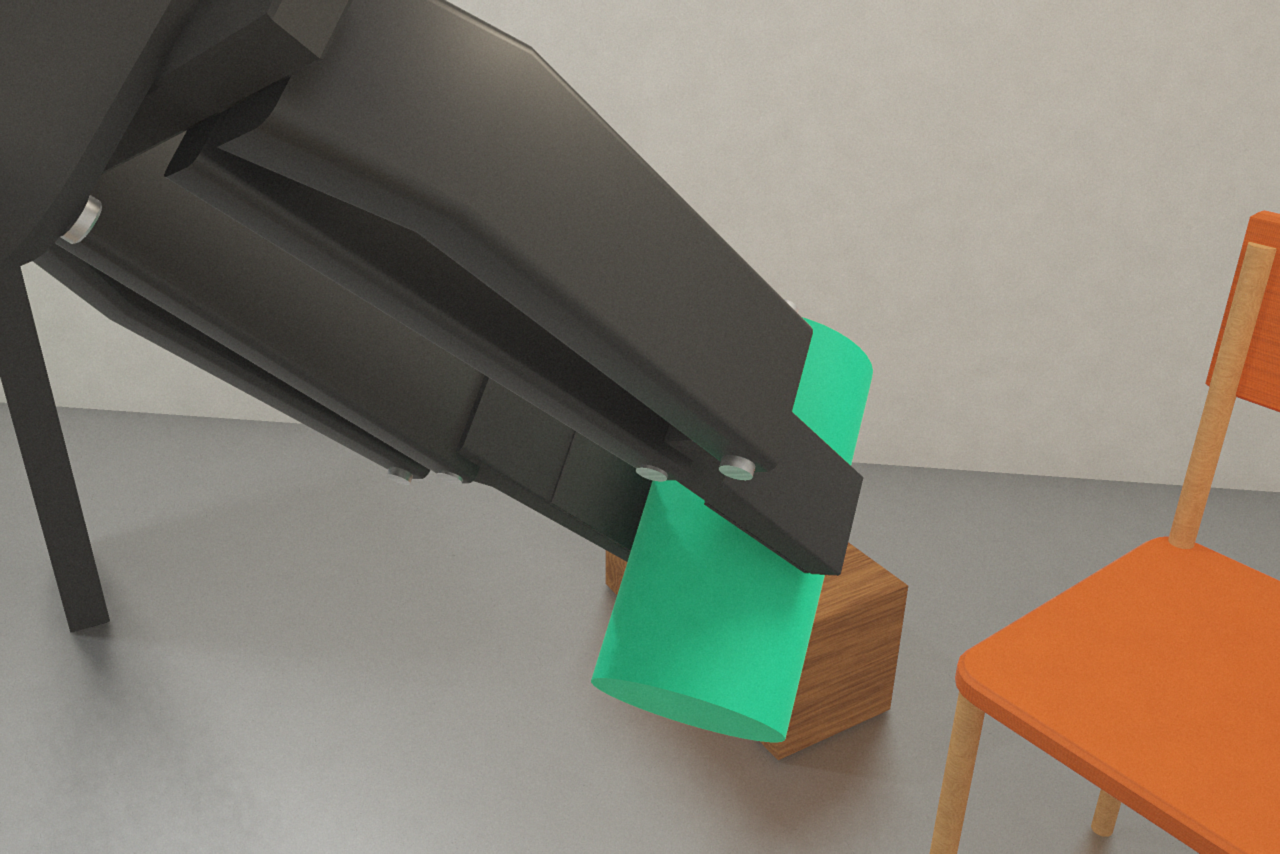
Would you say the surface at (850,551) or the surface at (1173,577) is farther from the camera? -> the surface at (850,551)
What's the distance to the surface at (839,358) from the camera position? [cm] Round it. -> The depth is 20 cm.
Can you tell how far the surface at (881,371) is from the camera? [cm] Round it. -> The camera is 231 cm from the surface at (881,371).
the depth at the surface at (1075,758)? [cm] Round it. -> Depth: 100 cm.
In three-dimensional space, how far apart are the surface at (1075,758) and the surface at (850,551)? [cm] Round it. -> roughly 69 cm
